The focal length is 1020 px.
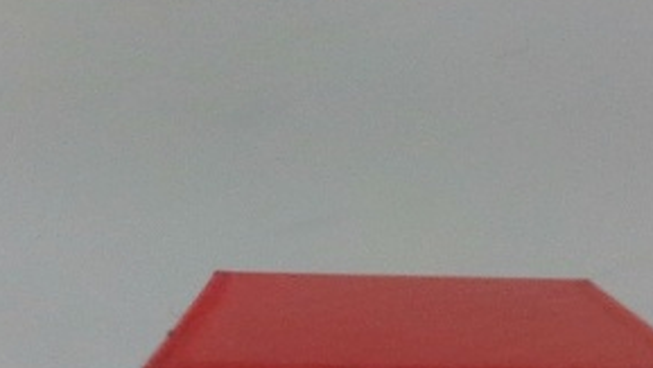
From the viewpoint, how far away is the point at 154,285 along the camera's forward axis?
245 mm

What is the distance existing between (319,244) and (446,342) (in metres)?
0.14

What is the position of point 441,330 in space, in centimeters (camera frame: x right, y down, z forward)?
(1.2, 1.6, 11.0)

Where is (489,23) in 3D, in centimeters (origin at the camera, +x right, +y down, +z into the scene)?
(3.8, -3.8, 24.2)

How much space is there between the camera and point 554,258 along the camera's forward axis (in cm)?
24.4

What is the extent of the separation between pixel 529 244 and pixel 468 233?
15mm

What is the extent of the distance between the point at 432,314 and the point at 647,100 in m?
0.14

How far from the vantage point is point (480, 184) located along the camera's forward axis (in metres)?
0.24

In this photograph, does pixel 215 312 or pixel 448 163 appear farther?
pixel 448 163

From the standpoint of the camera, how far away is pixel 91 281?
0.24 m

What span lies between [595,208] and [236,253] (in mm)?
87

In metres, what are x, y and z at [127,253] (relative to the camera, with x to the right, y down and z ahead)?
(-0.048, 0.017, 0.245)

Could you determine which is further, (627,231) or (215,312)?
(627,231)

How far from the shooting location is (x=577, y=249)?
0.24 metres

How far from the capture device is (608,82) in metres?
0.24

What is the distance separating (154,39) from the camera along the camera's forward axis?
0.24 metres

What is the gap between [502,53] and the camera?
24.3cm

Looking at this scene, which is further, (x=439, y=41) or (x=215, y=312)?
(x=439, y=41)

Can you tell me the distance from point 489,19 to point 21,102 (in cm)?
11.2

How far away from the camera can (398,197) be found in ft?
0.80

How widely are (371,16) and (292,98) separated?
0.087ft
